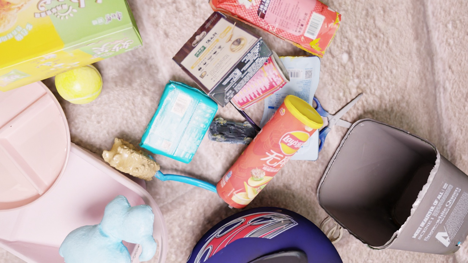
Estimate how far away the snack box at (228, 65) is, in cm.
52.8
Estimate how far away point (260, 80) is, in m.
0.516
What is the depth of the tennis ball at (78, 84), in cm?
50.5
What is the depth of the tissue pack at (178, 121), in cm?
56.3
